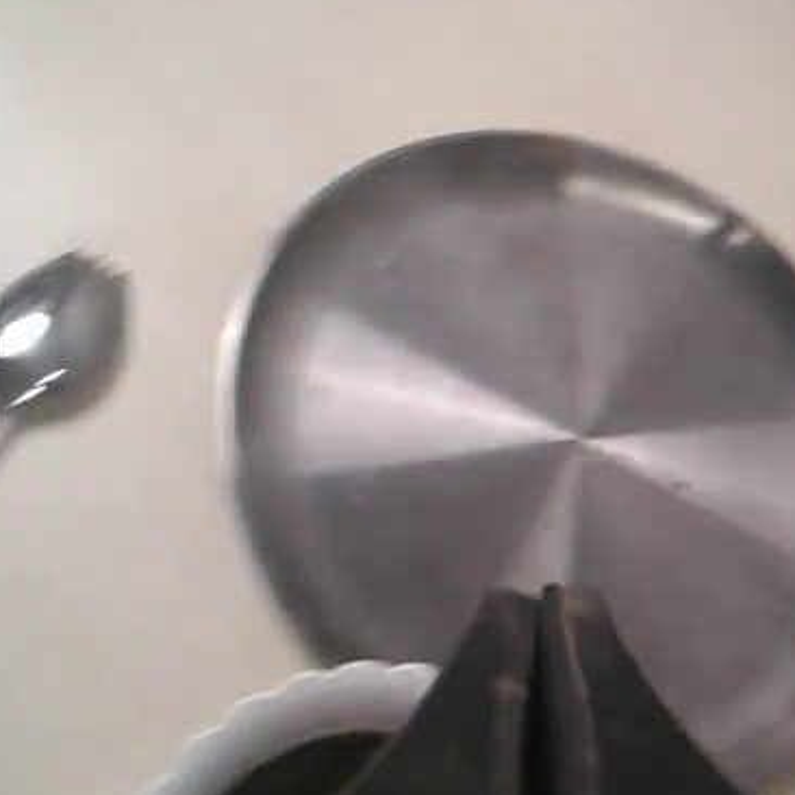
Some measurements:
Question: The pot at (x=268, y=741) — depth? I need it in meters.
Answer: About 0.267 m

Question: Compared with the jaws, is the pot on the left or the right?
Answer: Left

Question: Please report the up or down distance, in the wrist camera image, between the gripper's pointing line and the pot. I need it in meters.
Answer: Down 0.105 m

